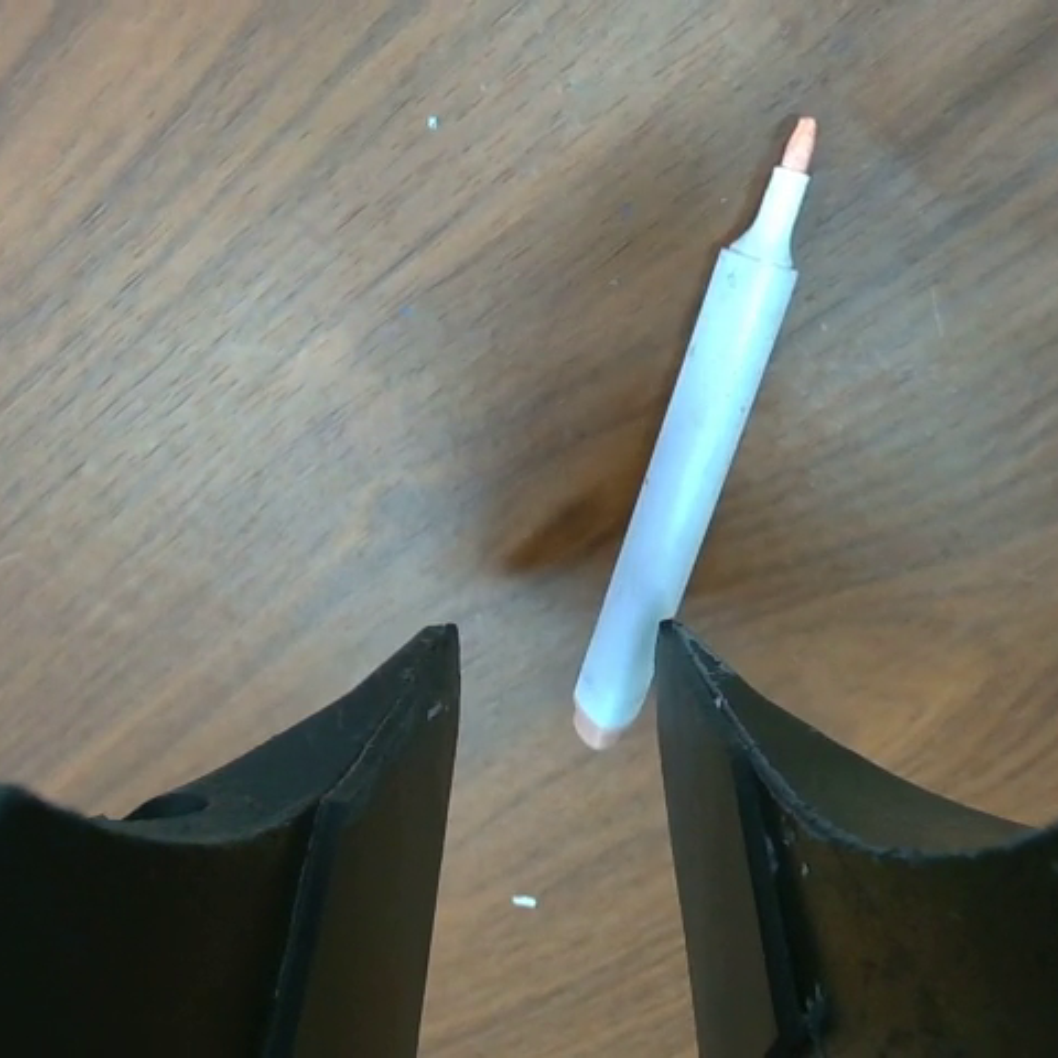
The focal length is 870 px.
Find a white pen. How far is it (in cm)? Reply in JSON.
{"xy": [752, 281], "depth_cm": 13.4}
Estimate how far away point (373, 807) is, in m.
0.084
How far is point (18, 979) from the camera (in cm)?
3.6
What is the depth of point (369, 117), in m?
0.136
